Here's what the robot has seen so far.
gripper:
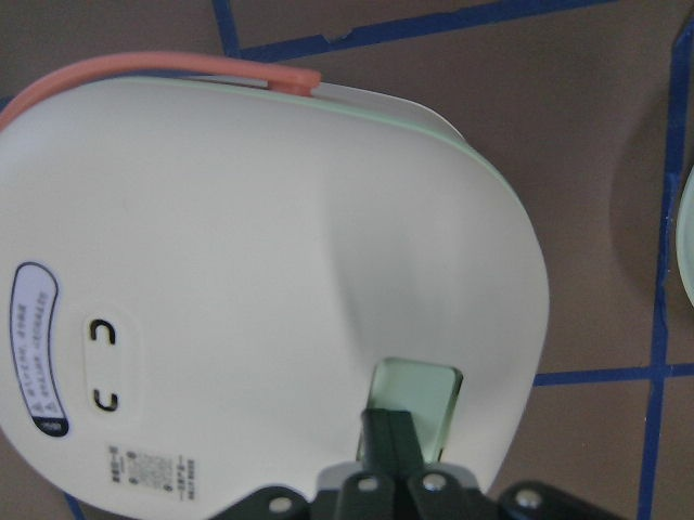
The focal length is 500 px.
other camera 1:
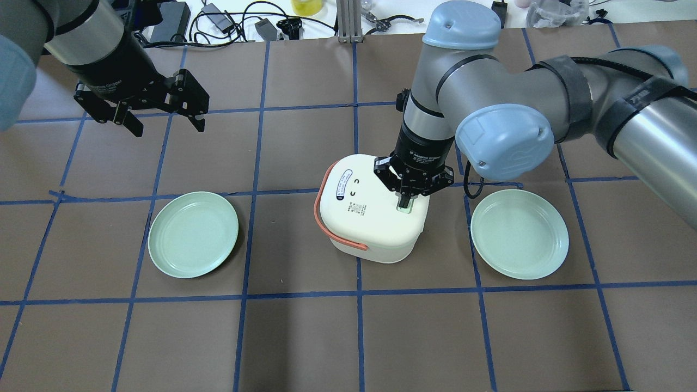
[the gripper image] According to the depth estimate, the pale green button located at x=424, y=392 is 5.8in from the camera.
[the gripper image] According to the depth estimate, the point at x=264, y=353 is 5.8in from the camera.
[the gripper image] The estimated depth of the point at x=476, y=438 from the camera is 6.2in.
